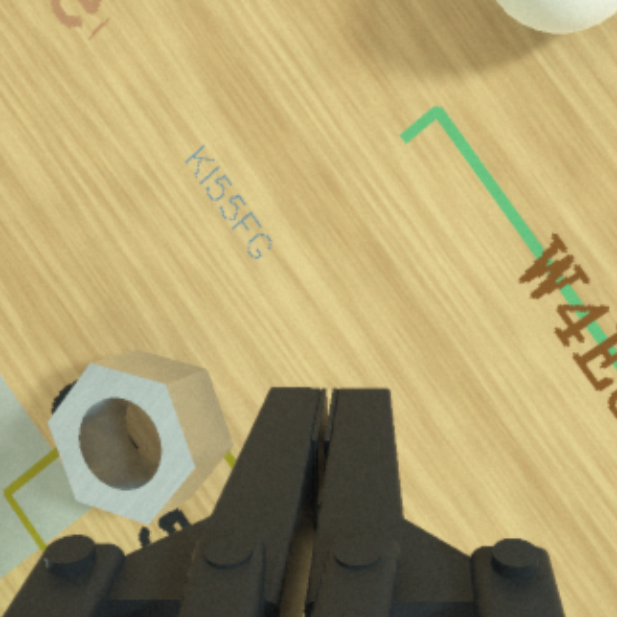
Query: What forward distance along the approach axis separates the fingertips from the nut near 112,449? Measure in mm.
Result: 99 mm more.
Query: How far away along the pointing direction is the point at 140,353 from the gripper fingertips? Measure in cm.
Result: Something like 11 cm.
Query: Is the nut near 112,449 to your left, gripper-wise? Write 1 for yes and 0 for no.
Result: 1
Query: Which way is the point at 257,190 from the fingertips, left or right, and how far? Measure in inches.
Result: Approximately 1 in to the left.
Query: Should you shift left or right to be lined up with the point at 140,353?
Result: Should be left.
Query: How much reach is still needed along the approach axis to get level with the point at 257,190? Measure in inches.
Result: The point at 257,190 is 4 in ahead.
